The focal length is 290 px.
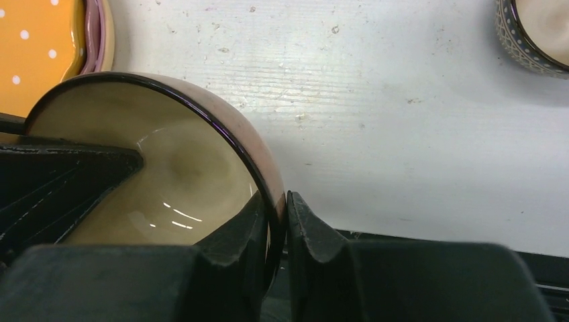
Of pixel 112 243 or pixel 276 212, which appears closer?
pixel 276 212

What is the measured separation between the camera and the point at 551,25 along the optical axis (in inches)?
8.43

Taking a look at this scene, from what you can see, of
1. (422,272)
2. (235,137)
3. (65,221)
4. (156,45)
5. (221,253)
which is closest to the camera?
(422,272)

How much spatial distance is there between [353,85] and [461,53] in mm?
89

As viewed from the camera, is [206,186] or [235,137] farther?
[206,186]

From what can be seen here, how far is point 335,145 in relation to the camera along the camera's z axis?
0.258 metres

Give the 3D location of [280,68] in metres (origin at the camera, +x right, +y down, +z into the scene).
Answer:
(-0.001, -0.083, 0.262)

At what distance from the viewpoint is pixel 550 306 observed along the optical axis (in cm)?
23.1

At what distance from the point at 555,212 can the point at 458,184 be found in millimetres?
74

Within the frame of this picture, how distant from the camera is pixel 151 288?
0.101 feet

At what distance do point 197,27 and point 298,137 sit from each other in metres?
0.142

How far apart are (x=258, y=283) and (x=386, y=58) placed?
21.7 cm

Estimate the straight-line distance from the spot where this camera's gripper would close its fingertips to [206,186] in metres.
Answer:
0.053

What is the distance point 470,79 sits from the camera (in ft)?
0.768

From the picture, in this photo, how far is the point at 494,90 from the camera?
0.231 meters

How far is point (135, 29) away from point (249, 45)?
0.120m

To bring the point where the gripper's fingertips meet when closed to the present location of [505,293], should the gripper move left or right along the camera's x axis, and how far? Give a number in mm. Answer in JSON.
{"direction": "right", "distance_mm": 27}

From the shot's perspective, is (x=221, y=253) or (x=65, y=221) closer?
(x=221, y=253)

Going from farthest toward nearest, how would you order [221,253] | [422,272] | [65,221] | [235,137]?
1. [65,221]
2. [235,137]
3. [221,253]
4. [422,272]

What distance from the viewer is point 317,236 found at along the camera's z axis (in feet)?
0.285

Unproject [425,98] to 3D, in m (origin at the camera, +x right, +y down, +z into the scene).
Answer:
(0.119, -0.051, 0.241)

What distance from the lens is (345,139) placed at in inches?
10.07

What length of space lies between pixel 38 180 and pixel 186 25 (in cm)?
20.3

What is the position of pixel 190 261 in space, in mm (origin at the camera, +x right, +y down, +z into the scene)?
(-12, 13, 37)

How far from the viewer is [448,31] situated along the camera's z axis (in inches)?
9.25

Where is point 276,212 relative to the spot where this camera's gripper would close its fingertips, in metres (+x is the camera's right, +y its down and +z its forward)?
(0.001, 0.001, -0.040)

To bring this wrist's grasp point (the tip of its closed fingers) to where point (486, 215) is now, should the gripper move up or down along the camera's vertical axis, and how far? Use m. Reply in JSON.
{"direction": "down", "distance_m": 0.027}
